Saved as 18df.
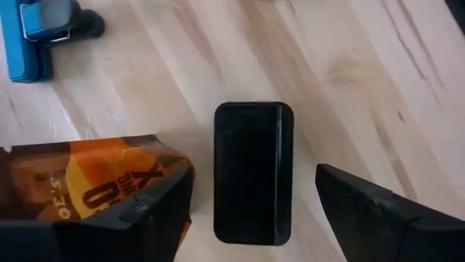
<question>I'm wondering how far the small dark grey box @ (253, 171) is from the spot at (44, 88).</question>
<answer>18.9 cm</answer>
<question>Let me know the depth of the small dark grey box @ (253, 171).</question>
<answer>9.1 cm</answer>
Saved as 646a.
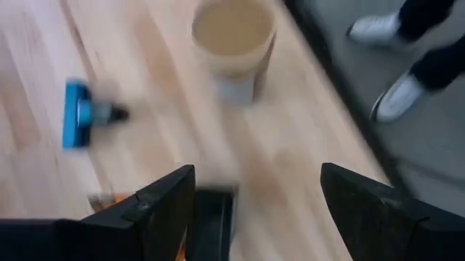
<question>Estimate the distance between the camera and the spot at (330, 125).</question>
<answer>25.0 cm</answer>
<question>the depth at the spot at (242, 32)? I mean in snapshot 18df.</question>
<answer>16.9 cm</answer>
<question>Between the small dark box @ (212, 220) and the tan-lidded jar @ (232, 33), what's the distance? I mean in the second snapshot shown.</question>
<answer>12.8 cm</answer>
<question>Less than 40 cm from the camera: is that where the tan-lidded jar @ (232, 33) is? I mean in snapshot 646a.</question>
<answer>yes</answer>
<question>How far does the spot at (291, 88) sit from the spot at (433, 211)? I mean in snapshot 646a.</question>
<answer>20.9 cm</answer>
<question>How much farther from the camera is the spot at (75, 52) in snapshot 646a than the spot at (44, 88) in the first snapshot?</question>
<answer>9.7 cm</answer>
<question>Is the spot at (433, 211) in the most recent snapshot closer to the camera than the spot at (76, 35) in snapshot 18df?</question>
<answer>yes</answer>
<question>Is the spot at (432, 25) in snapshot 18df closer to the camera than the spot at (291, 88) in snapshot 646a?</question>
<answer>yes</answer>
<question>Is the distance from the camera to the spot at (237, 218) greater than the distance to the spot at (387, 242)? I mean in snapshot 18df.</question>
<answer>yes</answer>
